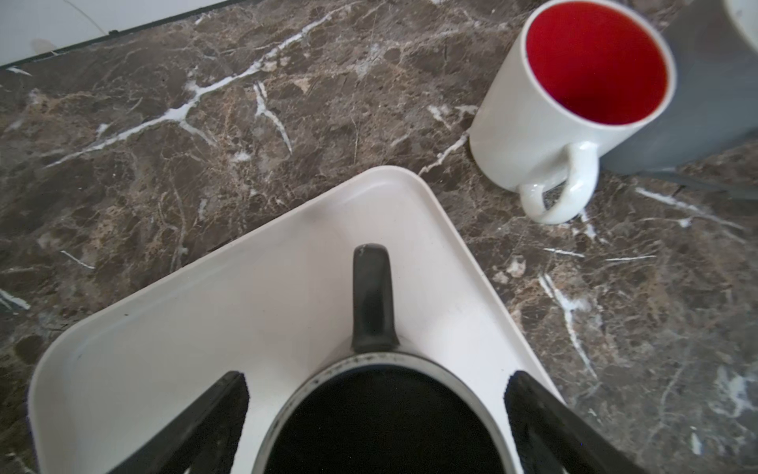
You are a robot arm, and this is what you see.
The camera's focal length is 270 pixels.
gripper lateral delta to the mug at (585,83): Right by 14.5 cm
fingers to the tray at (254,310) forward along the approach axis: 7.8 cm
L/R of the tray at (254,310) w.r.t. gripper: Left
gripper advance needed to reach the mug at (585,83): 14.1 cm
